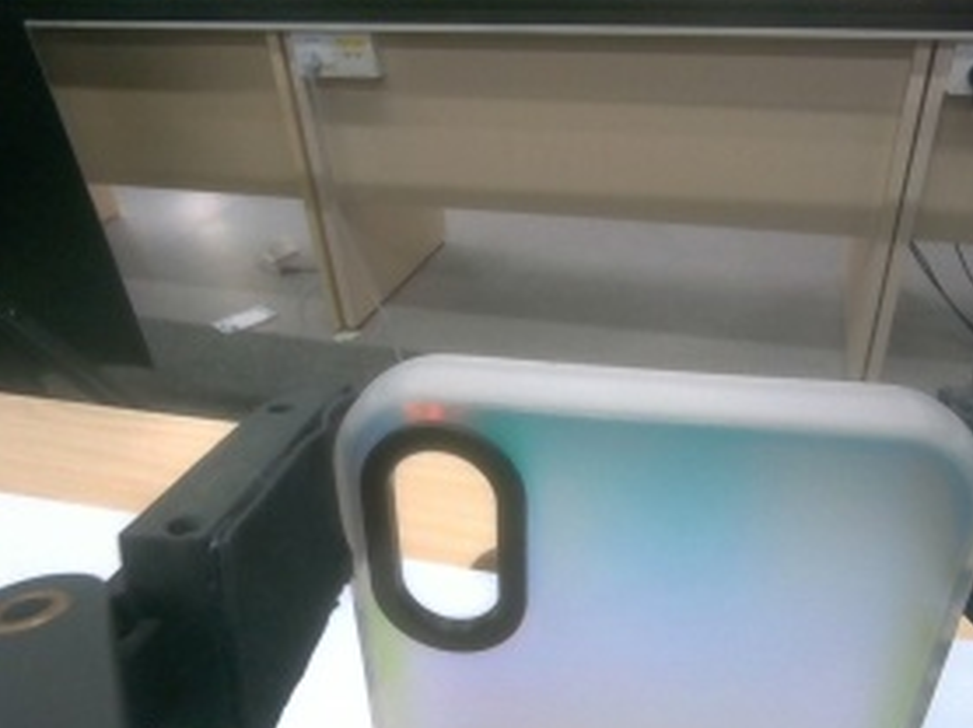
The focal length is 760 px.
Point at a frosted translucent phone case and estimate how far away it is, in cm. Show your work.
Pixel: (747, 540)
Endpoints: (358, 575), (971, 575)
Size in pixels = 971 − 358 = 613 px
Physical size ≈ 6.7 cm
Depth = focal length × physical size / size in pixels = 760 × 6.7 / 613 = 8.3 cm
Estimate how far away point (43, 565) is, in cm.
33.5
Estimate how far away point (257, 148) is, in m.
1.627
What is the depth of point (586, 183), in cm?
155.2
